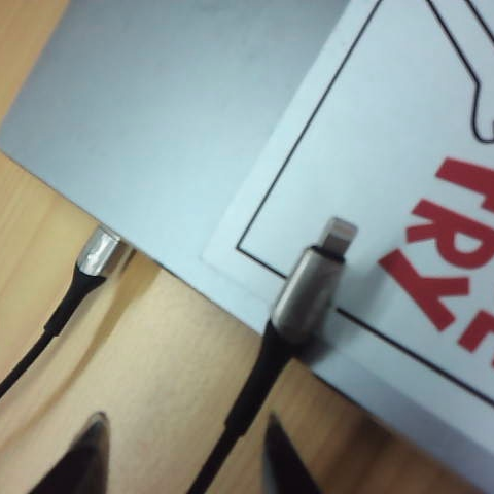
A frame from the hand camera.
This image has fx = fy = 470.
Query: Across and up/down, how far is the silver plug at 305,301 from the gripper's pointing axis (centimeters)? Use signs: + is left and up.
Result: (-2.4, 2.5)
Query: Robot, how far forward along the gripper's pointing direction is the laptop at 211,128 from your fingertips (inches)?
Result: 2.7
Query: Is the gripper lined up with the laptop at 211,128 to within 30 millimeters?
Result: no
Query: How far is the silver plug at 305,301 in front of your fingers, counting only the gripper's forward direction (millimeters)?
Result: 11
